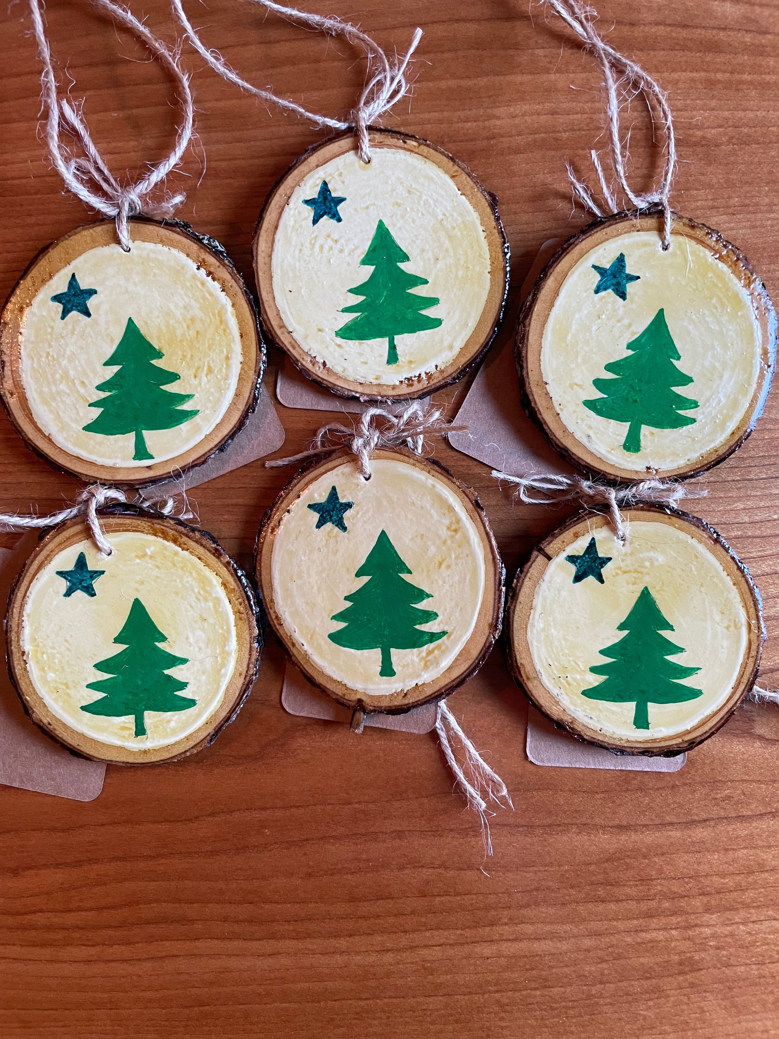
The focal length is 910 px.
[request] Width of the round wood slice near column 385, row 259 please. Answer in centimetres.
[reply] 6.6 cm
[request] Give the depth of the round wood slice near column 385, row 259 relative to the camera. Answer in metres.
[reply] 0.239 m
